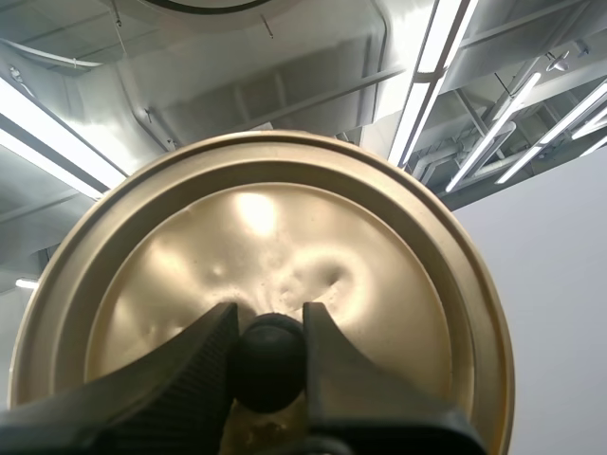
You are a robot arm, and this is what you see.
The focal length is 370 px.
measured depth of the surface at (130, 84) = 1.45 m
measured depth of the surface at (9, 241) = 2.12 m
measured depth of the surface at (163, 132) = 1.65 m
measured depth of the surface at (537, 216) = 0.36 m
measured depth of the surface at (35, 217) = 2.01 m
measured depth of the surface at (590, 137) = 2.93 m
